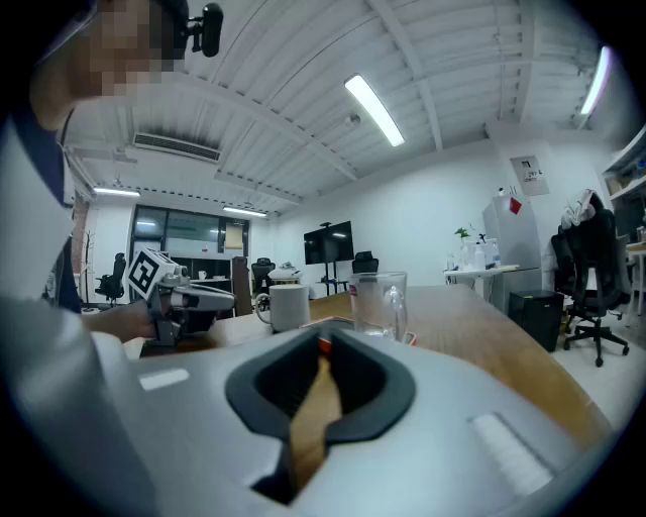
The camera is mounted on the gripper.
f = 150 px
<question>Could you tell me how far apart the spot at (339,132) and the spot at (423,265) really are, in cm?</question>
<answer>252.1 cm</answer>
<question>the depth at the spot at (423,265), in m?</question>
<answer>2.156 m</answer>
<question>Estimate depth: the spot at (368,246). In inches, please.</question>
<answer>111.0 in</answer>
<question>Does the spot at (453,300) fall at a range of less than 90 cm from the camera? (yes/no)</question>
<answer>yes</answer>
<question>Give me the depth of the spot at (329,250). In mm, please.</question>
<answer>2956 mm</answer>
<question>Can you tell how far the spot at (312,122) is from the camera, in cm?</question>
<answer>187.1 cm</answer>
